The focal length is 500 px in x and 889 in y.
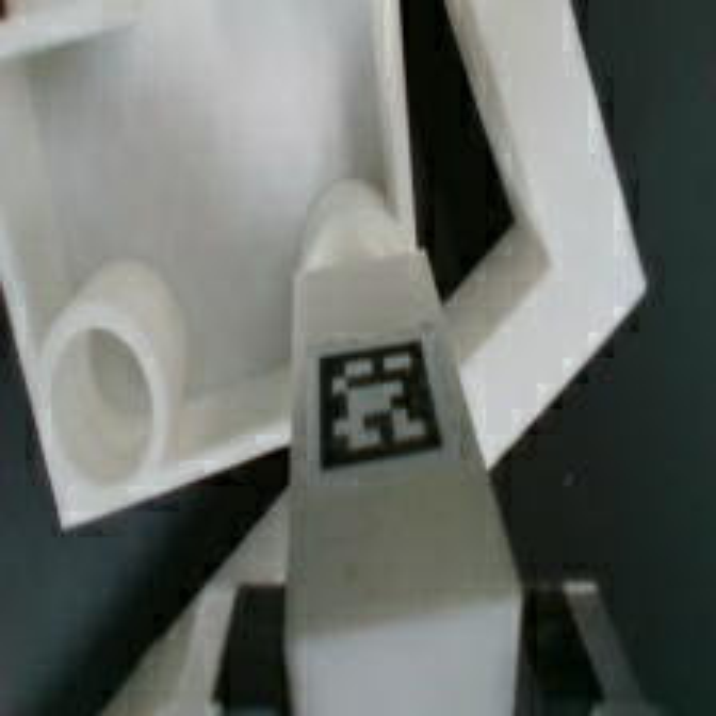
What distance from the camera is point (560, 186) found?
0.129m

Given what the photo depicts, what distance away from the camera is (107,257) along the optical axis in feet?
0.506

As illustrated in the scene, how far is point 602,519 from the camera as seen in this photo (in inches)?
7.39

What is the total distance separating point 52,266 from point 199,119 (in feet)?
0.156

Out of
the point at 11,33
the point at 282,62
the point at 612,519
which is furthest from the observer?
the point at 612,519

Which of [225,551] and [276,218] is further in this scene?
[225,551]

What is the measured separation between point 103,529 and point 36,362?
5.3cm

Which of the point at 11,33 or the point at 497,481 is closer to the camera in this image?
the point at 11,33

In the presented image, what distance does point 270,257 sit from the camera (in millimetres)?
158

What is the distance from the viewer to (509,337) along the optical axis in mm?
137

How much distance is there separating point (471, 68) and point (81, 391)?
12.4 centimetres

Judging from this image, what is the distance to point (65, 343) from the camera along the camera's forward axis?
0.136 meters

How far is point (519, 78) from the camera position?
0.123 meters

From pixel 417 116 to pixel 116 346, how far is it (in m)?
0.100

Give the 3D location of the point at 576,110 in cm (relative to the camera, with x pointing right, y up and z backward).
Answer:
(5.3, 3.4, -12.5)

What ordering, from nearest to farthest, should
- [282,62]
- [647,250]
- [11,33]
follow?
[11,33] < [282,62] < [647,250]

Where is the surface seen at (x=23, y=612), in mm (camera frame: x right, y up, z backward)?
(-121, -52, -180)

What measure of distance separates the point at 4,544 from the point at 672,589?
24.5cm

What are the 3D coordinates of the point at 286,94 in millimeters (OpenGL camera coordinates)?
(-23, 43, -148)

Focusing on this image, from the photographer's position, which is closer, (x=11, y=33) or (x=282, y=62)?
(x=11, y=33)

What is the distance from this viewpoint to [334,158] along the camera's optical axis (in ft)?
0.502

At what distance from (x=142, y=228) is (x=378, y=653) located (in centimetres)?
12.0

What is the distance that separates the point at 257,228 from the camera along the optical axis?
0.510 ft
